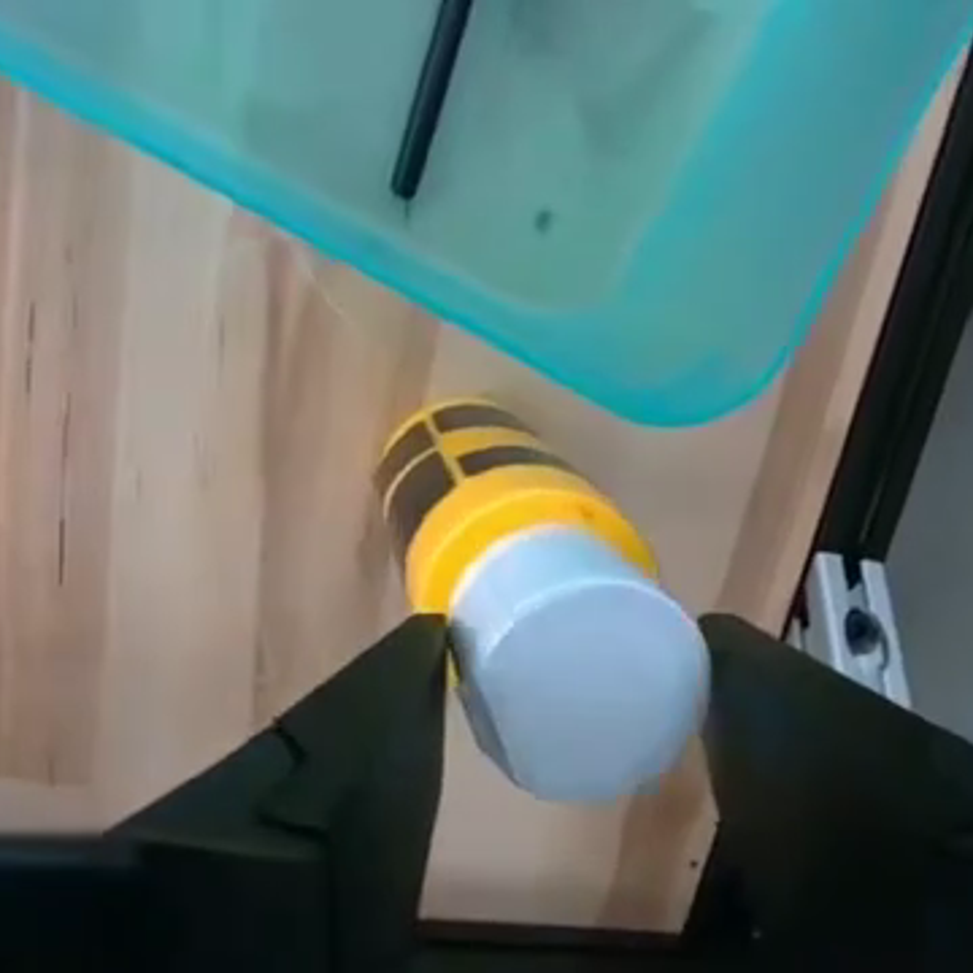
- Tell me the width of the white cap in the real world. [mm]
- Roughly 33 mm
- So how far away from us is the white cap in this picture? [mm]
- Roughly 98 mm
- What distance is the yellow-labelled paint bottle from the camera at? [mm]
- Roughly 105 mm
